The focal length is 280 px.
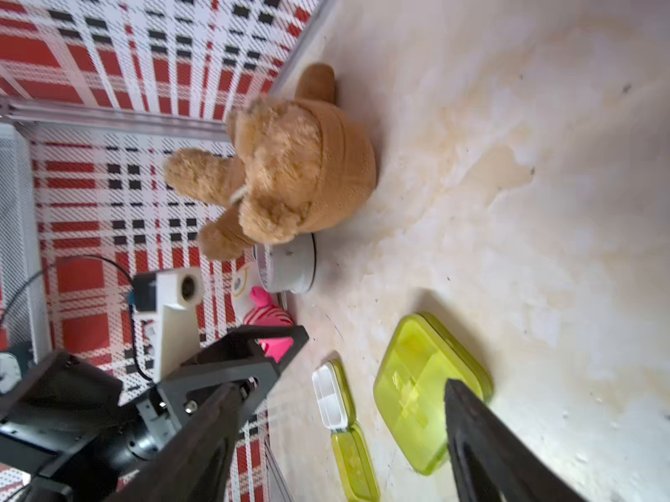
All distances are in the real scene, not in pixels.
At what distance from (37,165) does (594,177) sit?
0.810 m

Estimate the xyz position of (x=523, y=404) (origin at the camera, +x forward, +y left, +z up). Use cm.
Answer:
(15.6, -10.5, -8.0)

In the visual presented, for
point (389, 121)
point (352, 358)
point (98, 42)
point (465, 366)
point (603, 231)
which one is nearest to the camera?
point (603, 231)

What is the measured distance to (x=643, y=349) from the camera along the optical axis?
0.371ft

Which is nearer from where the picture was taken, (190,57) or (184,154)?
(184,154)

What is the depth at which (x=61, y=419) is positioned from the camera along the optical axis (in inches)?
8.47

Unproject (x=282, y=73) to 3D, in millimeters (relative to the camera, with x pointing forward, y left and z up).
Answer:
(481, 89, 285)

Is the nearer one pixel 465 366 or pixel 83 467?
pixel 465 366

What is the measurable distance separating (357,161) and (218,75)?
437 mm

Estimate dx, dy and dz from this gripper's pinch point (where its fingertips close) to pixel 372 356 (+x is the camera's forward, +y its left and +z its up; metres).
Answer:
(0.185, -0.037, -0.048)

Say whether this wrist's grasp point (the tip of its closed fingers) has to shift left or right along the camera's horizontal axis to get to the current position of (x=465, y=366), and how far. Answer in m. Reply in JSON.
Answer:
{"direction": "right", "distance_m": 0.078}

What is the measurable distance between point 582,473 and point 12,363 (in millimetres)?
742

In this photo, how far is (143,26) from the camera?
38.3 cm

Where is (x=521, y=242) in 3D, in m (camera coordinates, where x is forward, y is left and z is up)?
(0.150, -0.100, 0.005)

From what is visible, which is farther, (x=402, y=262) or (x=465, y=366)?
(x=402, y=262)

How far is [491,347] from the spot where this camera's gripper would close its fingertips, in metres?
0.120

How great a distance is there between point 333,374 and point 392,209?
0.657 feet

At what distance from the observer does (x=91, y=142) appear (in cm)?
57.8

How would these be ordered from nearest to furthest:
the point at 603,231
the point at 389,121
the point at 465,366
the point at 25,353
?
the point at 603,231, the point at 465,366, the point at 389,121, the point at 25,353

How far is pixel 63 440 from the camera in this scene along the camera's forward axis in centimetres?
22.5

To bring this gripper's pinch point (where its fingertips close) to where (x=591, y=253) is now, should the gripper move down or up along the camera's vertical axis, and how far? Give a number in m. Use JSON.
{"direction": "up", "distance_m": 0.048}

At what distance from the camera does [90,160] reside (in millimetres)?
578

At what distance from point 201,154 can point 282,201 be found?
0.230 metres

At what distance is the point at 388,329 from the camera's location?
255 mm

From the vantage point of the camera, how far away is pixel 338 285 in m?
0.332

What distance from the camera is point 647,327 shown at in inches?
4.40

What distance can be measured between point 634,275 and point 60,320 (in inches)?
31.59
